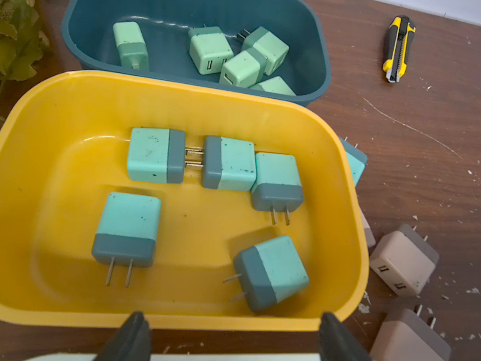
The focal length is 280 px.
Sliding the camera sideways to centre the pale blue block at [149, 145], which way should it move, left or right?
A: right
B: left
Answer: B
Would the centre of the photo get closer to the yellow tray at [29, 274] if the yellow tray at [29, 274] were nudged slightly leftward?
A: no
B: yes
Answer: A
